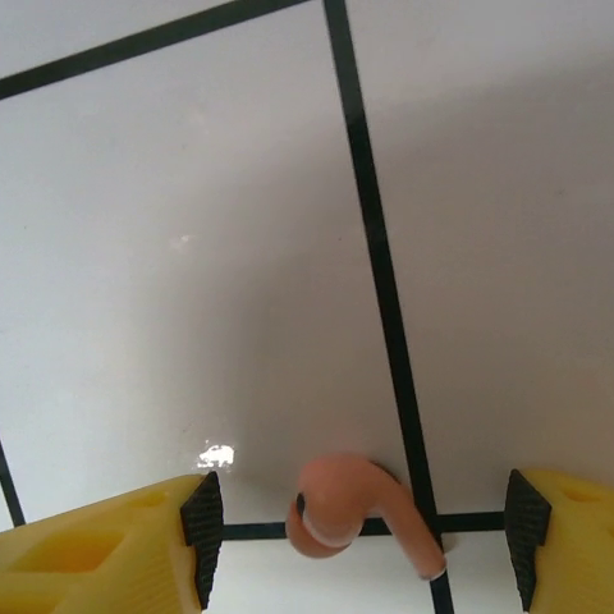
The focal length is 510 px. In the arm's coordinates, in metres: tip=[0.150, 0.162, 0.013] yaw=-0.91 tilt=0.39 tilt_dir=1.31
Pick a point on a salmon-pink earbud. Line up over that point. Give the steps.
Salmon-pink earbud: pixel (342, 486)
Going straight down, the gripper lands at: (363, 497)
Error right in the picture ≈ -0.004 m
Error up in the picture ≈ 0.002 m
Picture right, in the arm's axes = (cos(yaw), sin(yaw)) = (cos(-0.91), sin(-0.91)) = (0.614, -0.790)
Picture up, in the arm's axes = (-sin(yaw), cos(yaw)) = (0.790, 0.614)
Move = error right × picture right + error up × picture up = -0.004 × (0.614, -0.790) + 0.002 × (0.790, 0.614) = (-0.001, 0.004) m
New position = tip + move = (0.150, 0.162) + (-0.001, 0.004) = (0.149, 0.166) m
Length of the move = √((-0.001)² + 0.004²) = 0.004 m
Lined up before moving (within 0.02 m)? 0.004 < 0.02, so yes
